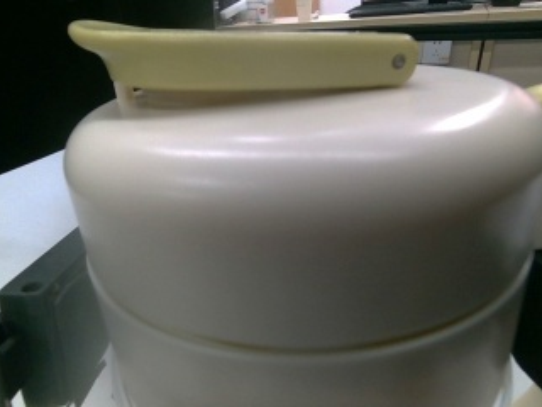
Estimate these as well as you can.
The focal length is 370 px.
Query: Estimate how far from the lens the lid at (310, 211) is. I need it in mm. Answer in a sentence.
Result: The estimated depth of the lid at (310, 211) from the camera is 43mm.
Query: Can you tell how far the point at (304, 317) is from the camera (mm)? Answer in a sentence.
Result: Relative to the camera, the point at (304, 317) sits at a depth of 48mm.
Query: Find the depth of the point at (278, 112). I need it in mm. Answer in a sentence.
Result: The z-distance from the camera to the point at (278, 112) is 53mm.
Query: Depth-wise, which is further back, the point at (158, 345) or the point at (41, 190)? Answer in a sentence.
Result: Of the point at (158, 345) and the point at (41, 190), the one sitting further away is the point at (41, 190).
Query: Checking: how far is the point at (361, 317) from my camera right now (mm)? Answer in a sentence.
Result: Relative to the camera, the point at (361, 317) sits at a depth of 49mm.
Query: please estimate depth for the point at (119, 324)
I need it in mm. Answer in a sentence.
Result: The camera is separated from the point at (119, 324) by 61mm.
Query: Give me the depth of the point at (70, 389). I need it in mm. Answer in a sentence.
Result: From the viewpoint of this photo, the point at (70, 389) is 68mm away.
